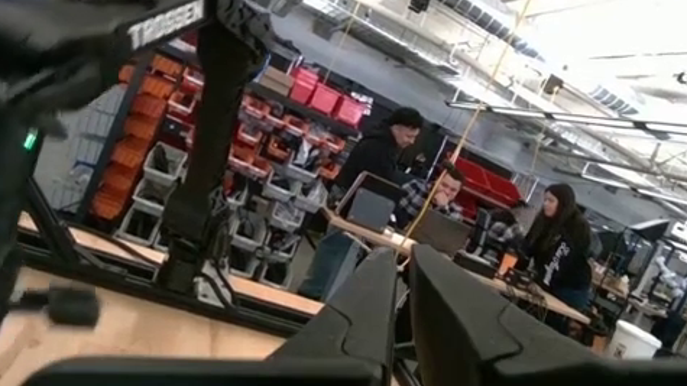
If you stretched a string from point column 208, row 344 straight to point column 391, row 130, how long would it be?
1.95 m
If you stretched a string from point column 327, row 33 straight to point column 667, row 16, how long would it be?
2.95 m
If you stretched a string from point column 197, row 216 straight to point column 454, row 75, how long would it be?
4.63 m
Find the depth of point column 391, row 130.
2.42 m
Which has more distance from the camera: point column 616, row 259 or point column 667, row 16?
Point column 616, row 259
